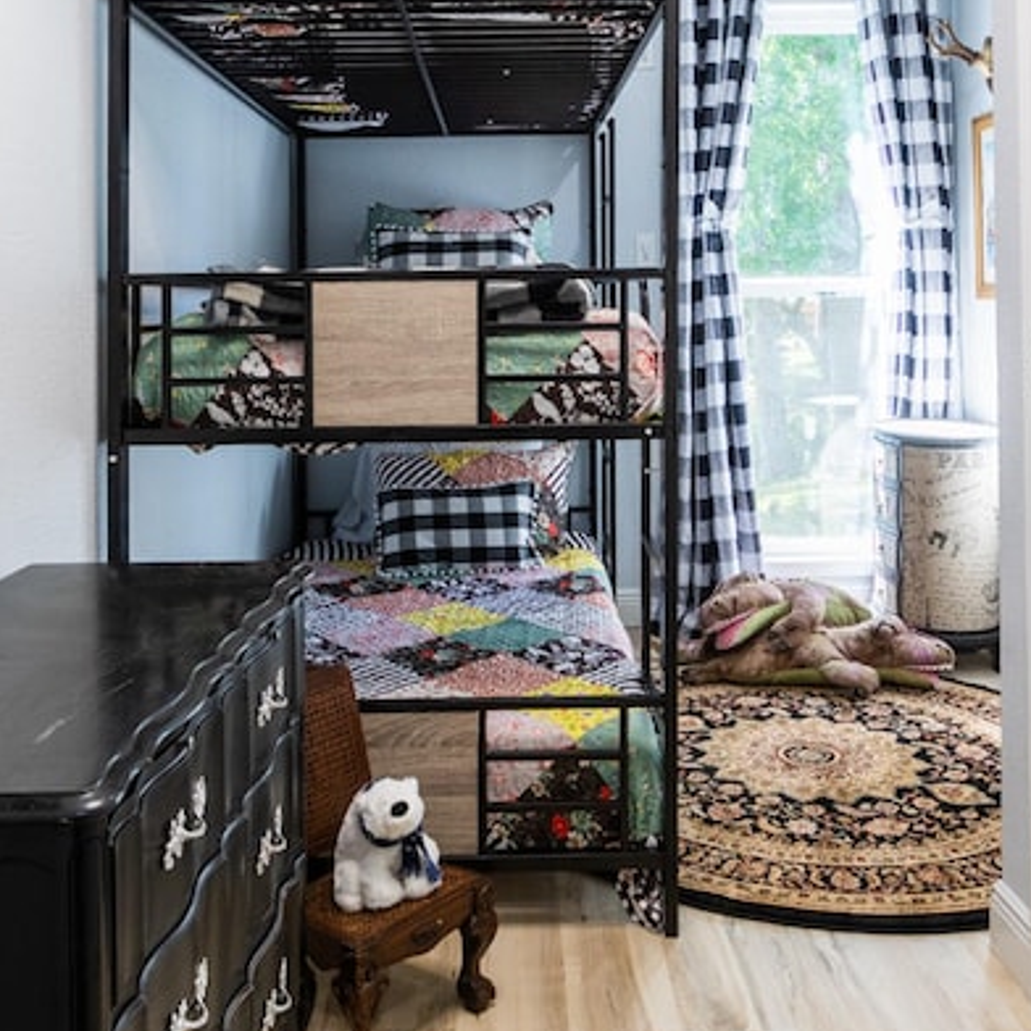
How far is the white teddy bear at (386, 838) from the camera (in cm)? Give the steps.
Opposite edges: (386, 778), (386, 911)
True size ≈ 22.3 cm
Size in pixels = 911 − 778 = 133 px
Focal length ≈ 1310 px
Depth = focal length × true size ÷ size in pixels = 1310 × 22.3 ÷ 133 = 219.6 cm
